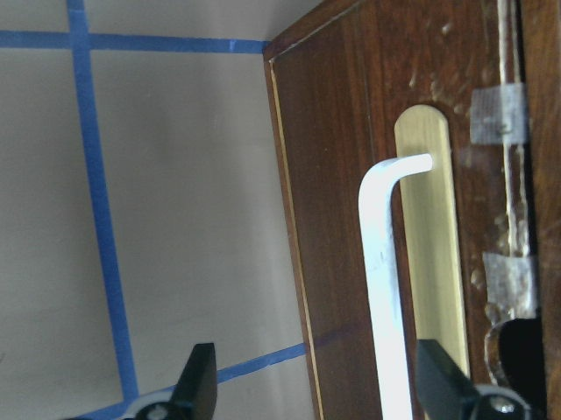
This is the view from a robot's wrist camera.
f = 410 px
1. At what distance from the camera does the brass plate located at x=429, y=220 appear? I need it in centimetres. Tell me briefly.
About 17.8 centimetres.
2. Which object has the greater depth, the spot at pixel x=2, y=189 or the white bar handle located at x=386, y=263? Answer in a sentence.
The spot at pixel x=2, y=189 sits farther back.
3. Given the spot at pixel x=117, y=236 and the spot at pixel x=239, y=341, return the one closer to the camera. Tell me briefly.
Closer: the spot at pixel x=117, y=236
4. Which one is more distant from the lens: the spot at pixel x=59, y=59 or the spot at pixel x=460, y=259? Answer in a sentence.
That's the spot at pixel x=59, y=59.
5. Which has the lower depth value, the spot at pixel x=443, y=241 or the spot at pixel x=341, y=269? Tell me briefly.
Looks like the spot at pixel x=443, y=241.
